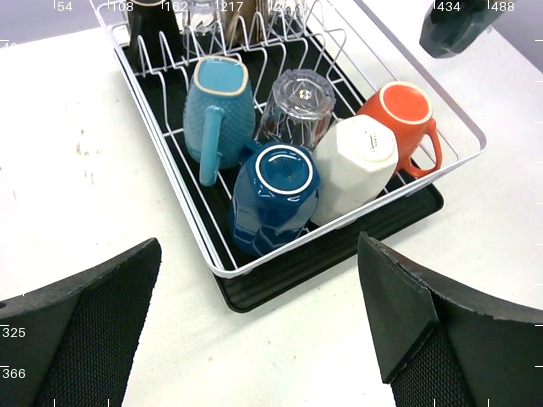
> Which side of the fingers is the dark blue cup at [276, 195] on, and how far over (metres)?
0.008 right
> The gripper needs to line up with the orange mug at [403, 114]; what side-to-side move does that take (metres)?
0.136 right
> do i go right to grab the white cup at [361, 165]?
Yep
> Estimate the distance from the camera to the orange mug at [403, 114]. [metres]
0.328
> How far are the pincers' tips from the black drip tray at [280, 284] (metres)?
0.223
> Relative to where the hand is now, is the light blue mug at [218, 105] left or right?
left
